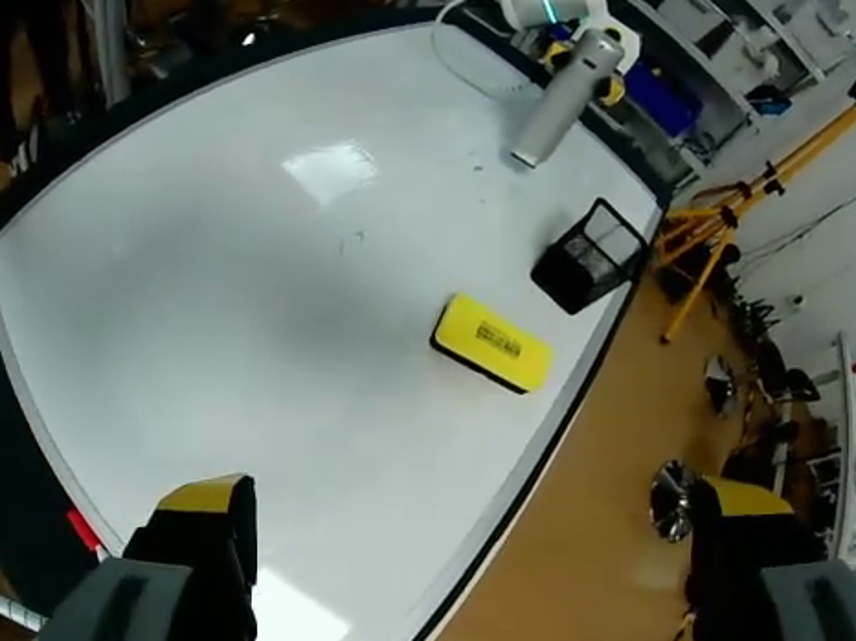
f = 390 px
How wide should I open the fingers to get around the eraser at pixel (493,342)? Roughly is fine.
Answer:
5 cm
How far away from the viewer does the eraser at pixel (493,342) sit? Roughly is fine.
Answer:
35 cm
